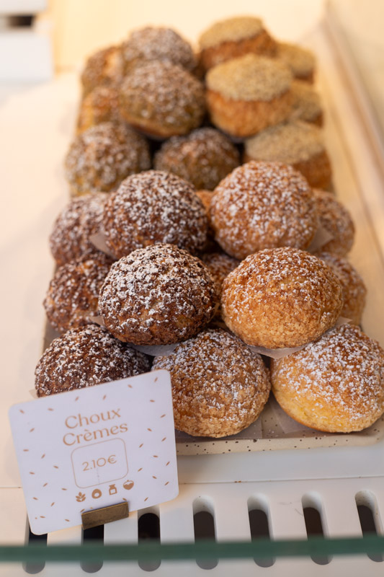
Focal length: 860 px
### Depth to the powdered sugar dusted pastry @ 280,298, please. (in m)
0.517m

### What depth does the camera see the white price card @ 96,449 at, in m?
0.476m

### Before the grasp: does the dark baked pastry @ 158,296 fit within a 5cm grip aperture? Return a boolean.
false

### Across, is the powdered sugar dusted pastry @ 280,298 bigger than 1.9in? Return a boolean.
true

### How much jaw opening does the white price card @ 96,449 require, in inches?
3.6in

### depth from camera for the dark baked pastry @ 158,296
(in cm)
51.6cm

